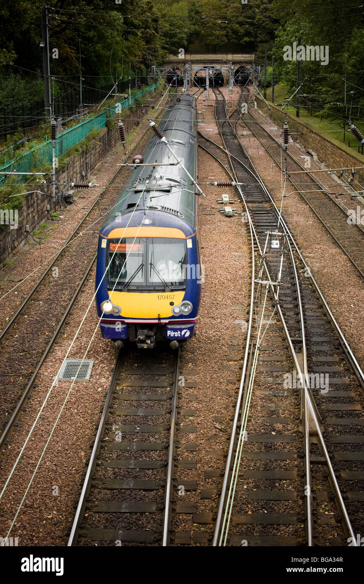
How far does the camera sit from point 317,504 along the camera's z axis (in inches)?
309

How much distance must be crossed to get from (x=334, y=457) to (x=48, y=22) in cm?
3103

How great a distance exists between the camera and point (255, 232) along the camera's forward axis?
19812mm

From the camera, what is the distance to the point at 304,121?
3916 cm

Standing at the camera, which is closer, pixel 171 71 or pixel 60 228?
pixel 60 228

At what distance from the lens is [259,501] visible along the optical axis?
7.91m

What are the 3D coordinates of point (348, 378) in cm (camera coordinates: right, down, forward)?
(335, 174, 1102)

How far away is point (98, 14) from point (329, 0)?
14.3 metres

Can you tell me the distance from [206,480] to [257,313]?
20.5 feet

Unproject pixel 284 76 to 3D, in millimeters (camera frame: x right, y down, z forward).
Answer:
(8901, -18733, 47531)

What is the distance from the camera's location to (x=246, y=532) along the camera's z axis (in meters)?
7.32

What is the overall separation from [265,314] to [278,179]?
15542 mm

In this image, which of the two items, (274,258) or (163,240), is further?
(274,258)

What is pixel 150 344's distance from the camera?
11.0 meters

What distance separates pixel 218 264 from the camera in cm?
1702

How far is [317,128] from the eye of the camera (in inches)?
1401

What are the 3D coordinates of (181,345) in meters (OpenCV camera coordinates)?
(0.00, 1.21, 12.33)

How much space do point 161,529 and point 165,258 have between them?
5423 mm

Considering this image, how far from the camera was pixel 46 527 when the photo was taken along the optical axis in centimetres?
734

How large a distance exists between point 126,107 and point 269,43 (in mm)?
43901
